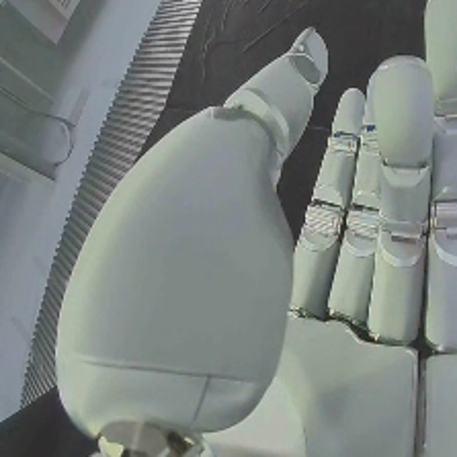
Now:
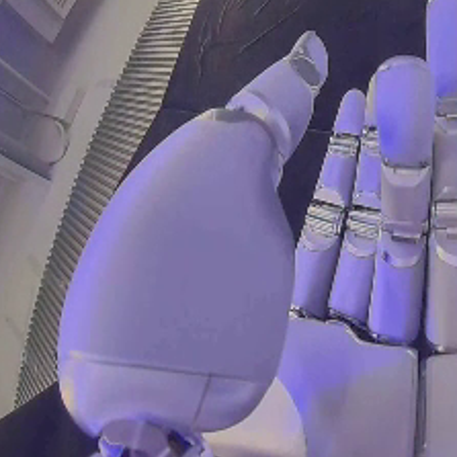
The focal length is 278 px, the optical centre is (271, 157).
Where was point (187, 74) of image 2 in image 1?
[191, 74]
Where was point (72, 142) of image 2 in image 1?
[77, 143]
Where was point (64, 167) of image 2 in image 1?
[69, 167]
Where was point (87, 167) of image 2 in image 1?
[91, 167]
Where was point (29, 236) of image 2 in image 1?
[35, 237]
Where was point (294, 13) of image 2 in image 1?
[297, 11]
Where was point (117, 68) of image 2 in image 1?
[121, 68]
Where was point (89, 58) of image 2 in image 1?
[93, 59]
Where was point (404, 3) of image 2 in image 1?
out of view
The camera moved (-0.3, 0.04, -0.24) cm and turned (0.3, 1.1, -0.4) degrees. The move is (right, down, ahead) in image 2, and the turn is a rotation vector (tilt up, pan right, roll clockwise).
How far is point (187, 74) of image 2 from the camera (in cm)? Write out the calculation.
Match in image 1: (191, 74)
Lens distortion: too large to triangulate
Depth ≈ 103.3 cm
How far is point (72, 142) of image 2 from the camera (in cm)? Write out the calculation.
Match in image 1: (77, 143)
Lens distortion: too large to triangulate
Depth ≈ 116.2 cm
